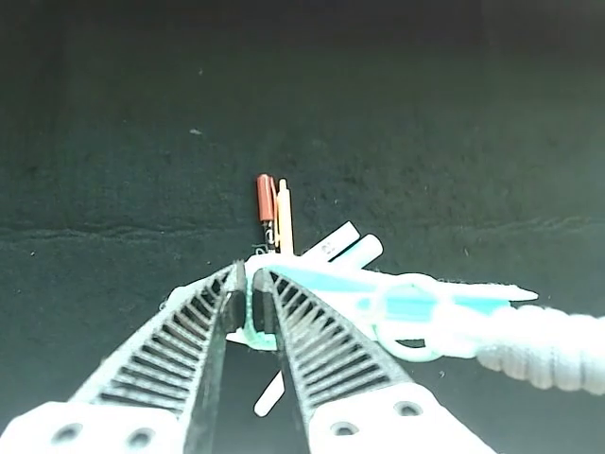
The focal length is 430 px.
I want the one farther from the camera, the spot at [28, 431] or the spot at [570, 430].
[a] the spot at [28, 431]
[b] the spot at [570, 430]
[b] the spot at [570, 430]
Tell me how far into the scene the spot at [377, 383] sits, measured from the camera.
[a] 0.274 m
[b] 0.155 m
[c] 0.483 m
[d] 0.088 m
[d] 0.088 m
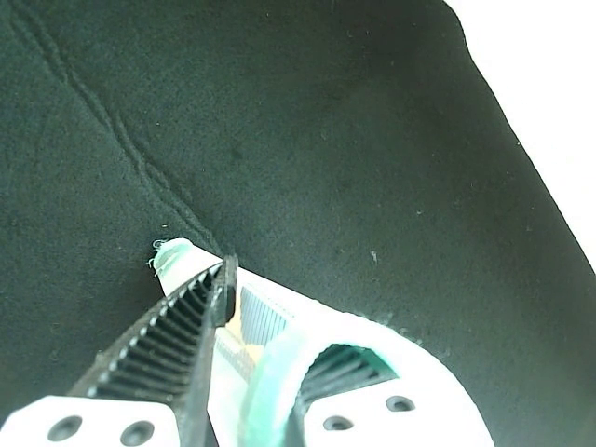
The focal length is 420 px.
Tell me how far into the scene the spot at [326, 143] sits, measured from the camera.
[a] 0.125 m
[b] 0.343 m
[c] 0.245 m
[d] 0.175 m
[b] 0.343 m
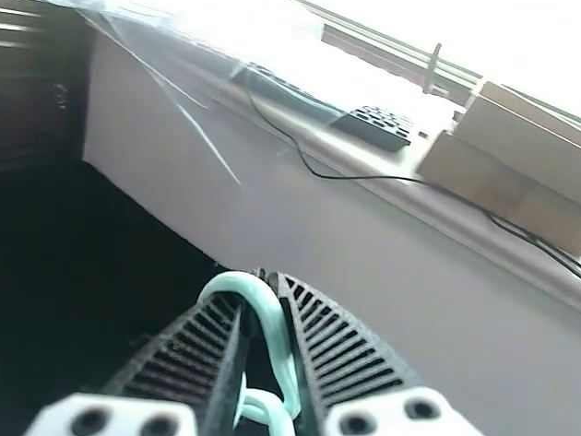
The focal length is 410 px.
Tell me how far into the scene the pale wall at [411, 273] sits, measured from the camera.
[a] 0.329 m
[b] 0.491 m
[b] 0.491 m
